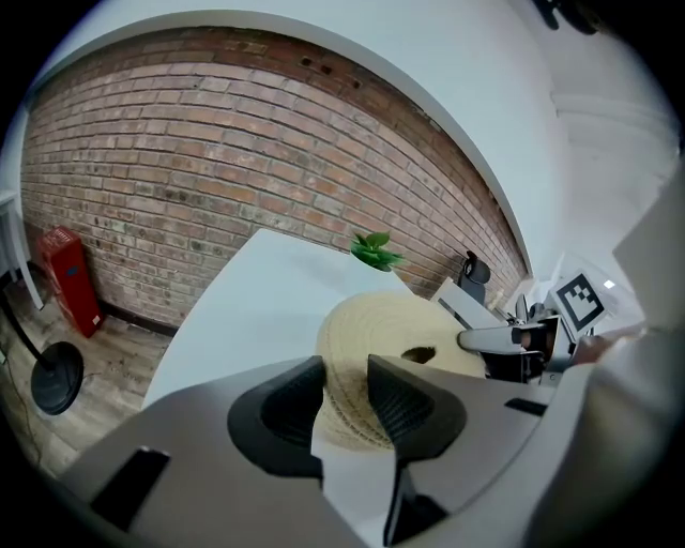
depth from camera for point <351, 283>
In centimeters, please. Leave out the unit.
36.2
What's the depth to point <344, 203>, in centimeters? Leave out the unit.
59.9
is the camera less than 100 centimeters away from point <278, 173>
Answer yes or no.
yes
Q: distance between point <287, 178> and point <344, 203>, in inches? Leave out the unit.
9.1
